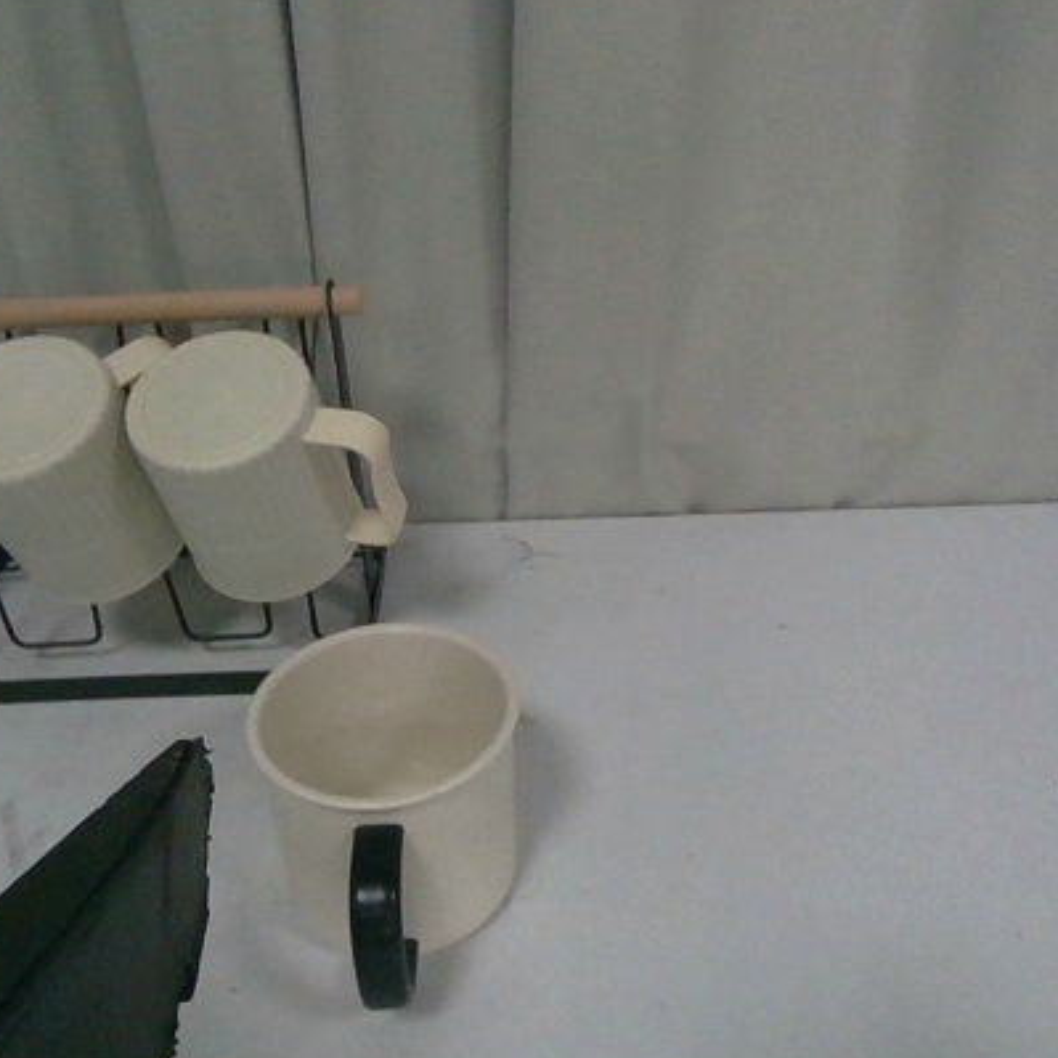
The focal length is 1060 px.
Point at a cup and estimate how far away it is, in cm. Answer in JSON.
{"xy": [380, 733], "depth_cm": 44.0}
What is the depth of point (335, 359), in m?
0.521
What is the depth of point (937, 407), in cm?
58.8
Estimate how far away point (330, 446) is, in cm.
42.4
